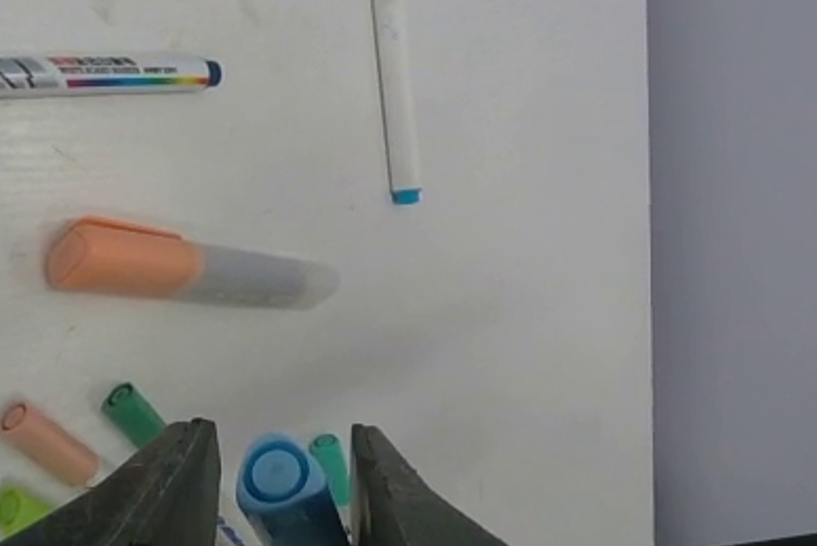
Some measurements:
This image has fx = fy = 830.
If you cut the photo vertically between the light blue pen cap at (285, 498) and the green cap at (125, 407), would the green cap at (125, 407) be on the right-hand piece?
A: yes
B: no
=> B
Suppose the picture is shown in a mirror. Does the light blue pen cap at (285, 498) then appear on the left?
A: no
B: yes
=> A
Which direction, left or right, do you sweep the green cap at (125, 407) to get it farther from the gripper, as the camera sees it?
A: right
B: left
=> B
